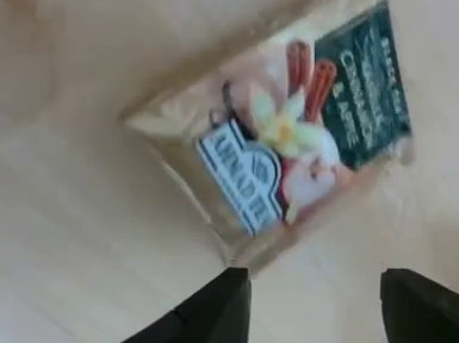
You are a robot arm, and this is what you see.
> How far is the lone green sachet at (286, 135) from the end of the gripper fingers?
Approximately 1.7 inches.
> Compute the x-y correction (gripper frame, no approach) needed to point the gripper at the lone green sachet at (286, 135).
0.3 inches to the left; 1.4 inches up.
